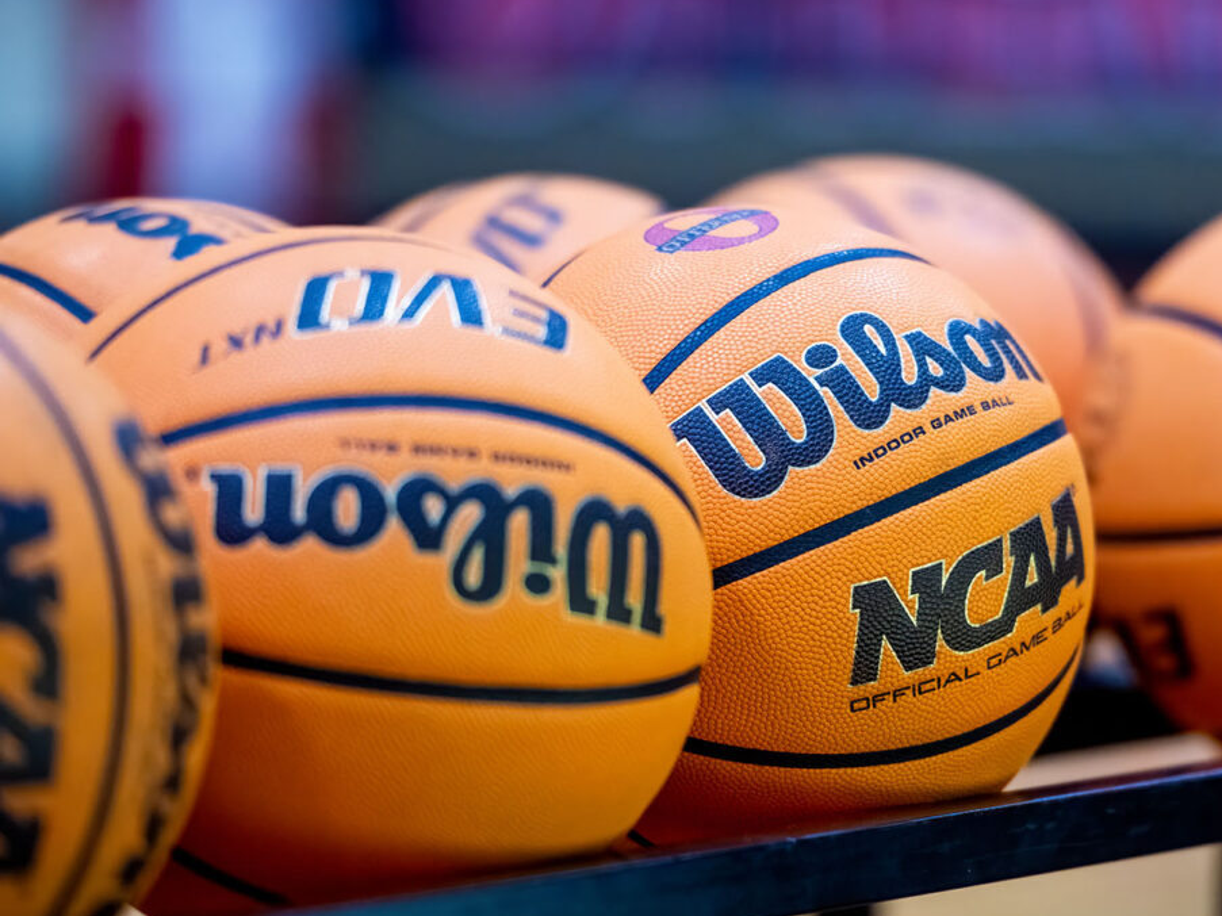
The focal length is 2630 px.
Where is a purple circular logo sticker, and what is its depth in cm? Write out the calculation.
Pixel: (707, 227)
Opposite edges: (644, 238), (777, 219)
Size in pixels = √((777 − 644)² + (238 − 219)²) = 134 px
True size ≈ 5.6 cm
Distance = focal length × true size / size in pixels = 2630 × 5.6 / 134 = 109.9 cm
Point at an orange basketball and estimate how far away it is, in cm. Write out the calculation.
Pixel: (410, 562)
Opposite edges: (333, 229), (487, 866)
Size in pixels = √((487 − 333)² + (866 − 229)²) = 655 px
True size ≈ 22.6 cm
Distance = focal length × true size / size in pixels = 2630 × 22.6 / 655 = 90.7 cm
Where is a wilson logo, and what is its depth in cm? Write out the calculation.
Pixel: (182, 635)
Opposite edges: (127, 418), (140, 872)
Size in pixels = √((140 − 127)² + (872 − 418)²) = 454 px
True size ≈ 14.2 cm
Distance = focal length × true size / size in pixels = 2630 × 14.2 / 454 = 82.3 cm
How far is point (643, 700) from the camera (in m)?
0.93
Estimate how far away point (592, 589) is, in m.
0.91
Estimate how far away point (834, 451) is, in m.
1.01
